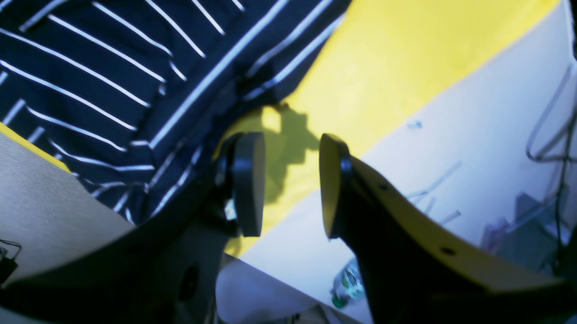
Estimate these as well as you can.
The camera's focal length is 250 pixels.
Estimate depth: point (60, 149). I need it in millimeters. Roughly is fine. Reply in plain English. Looking through the camera, point (60, 149) is about 230 millimeters away.
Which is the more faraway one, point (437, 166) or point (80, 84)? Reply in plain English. Of the pair point (437, 166) and point (80, 84), the one farther out is point (437, 166).
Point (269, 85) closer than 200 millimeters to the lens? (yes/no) No
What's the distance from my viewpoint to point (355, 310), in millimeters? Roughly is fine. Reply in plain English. Seen from the camera, point (355, 310) lies at a depth of 677 millimeters.
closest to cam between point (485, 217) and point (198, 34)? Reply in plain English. Of point (485, 217) and point (198, 34), the shallower in depth is point (198, 34).
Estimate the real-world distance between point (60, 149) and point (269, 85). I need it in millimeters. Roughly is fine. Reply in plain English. Going straight from point (60, 149) to point (269, 85) covers 211 millimeters.
